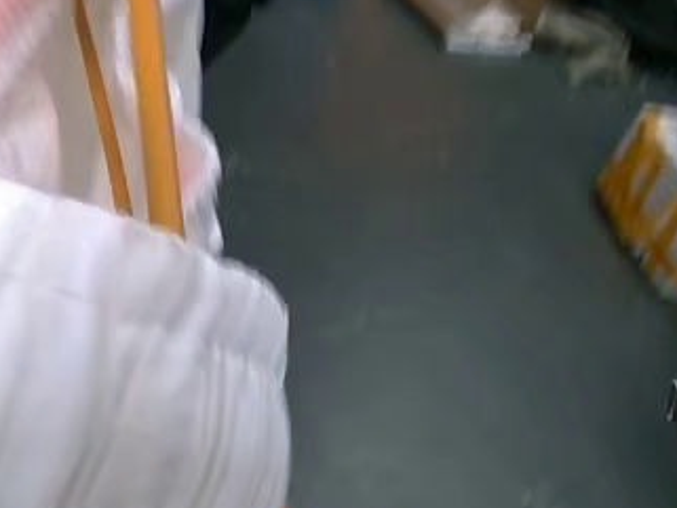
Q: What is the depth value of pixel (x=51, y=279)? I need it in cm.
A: The depth is 8.5 cm.
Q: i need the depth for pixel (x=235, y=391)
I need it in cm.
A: The depth is 9.0 cm.
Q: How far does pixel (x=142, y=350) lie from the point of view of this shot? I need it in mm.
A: Estimated at 92 mm.
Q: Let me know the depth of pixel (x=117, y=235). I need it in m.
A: It's 0.087 m away.
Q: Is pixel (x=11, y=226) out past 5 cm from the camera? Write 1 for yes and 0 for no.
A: 1
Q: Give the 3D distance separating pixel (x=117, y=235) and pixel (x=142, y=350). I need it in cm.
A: Straight line: 1.4 cm.
